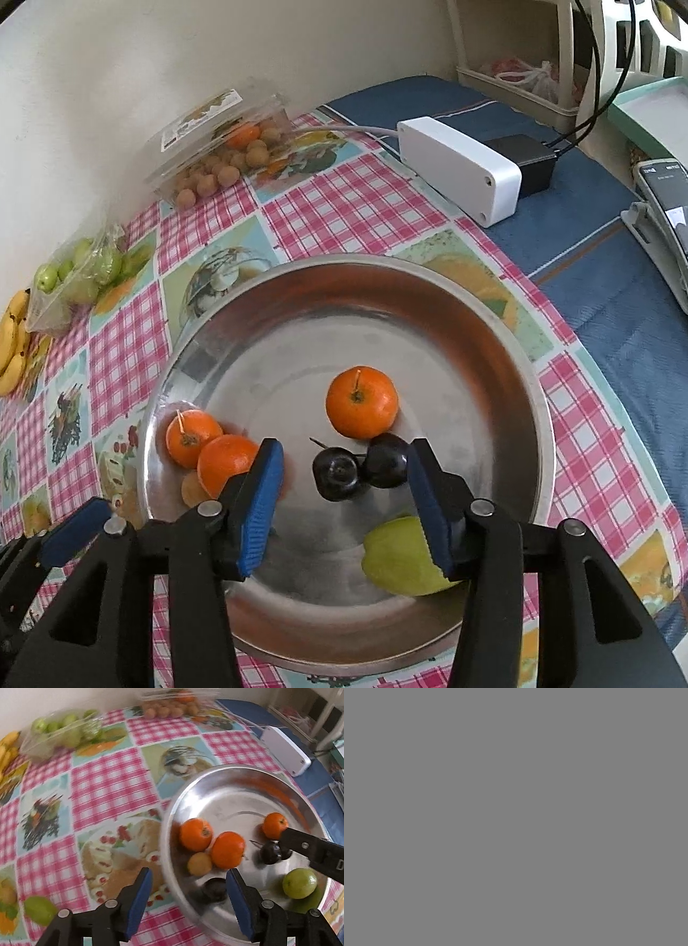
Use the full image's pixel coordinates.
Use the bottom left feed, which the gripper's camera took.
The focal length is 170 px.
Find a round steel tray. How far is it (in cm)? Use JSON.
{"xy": [239, 778], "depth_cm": 22.7}
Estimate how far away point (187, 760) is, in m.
0.258
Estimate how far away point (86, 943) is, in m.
0.130
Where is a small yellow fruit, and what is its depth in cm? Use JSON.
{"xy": [198, 863], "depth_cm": 16.8}
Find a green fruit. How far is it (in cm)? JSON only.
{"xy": [299, 883], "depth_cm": 15.7}
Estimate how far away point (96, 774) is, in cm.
22.8
